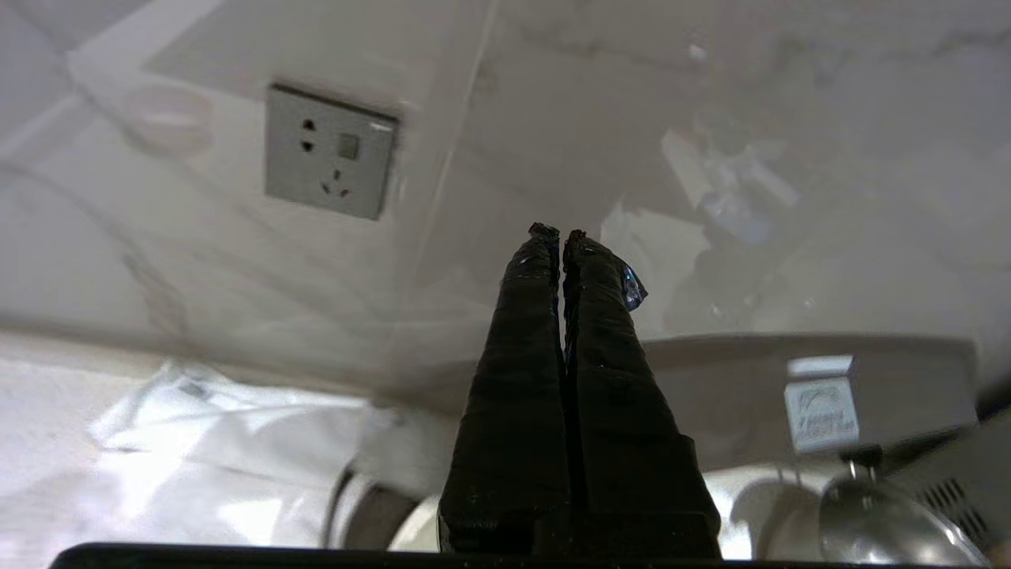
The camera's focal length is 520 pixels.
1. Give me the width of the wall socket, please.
around 9.4 cm
